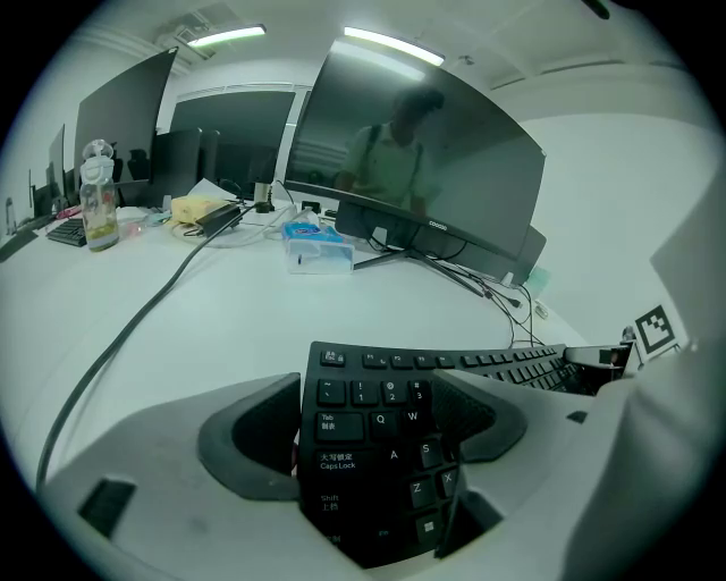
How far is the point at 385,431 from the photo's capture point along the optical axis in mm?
80

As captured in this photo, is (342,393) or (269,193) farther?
(269,193)

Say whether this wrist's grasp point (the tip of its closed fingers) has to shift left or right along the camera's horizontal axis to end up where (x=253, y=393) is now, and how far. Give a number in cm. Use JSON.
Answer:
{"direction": "left", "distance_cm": 5.7}

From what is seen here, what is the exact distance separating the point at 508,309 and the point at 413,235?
1.024 feet

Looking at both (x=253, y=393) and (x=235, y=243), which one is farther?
(x=235, y=243)

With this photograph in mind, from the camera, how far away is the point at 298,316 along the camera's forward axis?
16.8 centimetres

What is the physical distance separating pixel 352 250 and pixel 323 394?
0.668 ft

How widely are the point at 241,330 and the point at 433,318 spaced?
0.231 m

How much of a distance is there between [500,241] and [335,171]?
419 mm

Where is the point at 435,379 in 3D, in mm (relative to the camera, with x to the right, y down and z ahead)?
(40, 53, 91)

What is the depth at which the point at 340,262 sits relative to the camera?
260 millimetres

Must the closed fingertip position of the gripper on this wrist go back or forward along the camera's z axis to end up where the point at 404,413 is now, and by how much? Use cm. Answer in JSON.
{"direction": "back", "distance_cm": 1.9}

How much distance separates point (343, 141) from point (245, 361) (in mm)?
335

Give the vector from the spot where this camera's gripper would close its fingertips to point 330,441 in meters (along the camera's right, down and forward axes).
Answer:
(-0.027, 0.027, -0.039)

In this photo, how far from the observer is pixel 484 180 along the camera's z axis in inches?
11.65

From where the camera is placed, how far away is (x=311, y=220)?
29.2 centimetres

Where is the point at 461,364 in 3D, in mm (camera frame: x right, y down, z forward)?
(76, 61, 121)

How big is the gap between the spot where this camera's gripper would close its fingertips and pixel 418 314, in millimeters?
137

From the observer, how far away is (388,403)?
0.095m

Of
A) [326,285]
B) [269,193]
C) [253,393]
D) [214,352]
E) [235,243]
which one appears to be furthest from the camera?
[269,193]

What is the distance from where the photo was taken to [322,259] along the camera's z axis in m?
0.242

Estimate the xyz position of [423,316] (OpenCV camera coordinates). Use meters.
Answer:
(0.079, 0.037, 0.231)

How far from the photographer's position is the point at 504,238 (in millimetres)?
364

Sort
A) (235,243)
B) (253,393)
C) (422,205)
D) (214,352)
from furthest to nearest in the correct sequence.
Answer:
1. (422,205)
2. (235,243)
3. (214,352)
4. (253,393)

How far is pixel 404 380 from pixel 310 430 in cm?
6.6

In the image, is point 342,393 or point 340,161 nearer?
point 342,393

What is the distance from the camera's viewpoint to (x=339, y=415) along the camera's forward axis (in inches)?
3.29
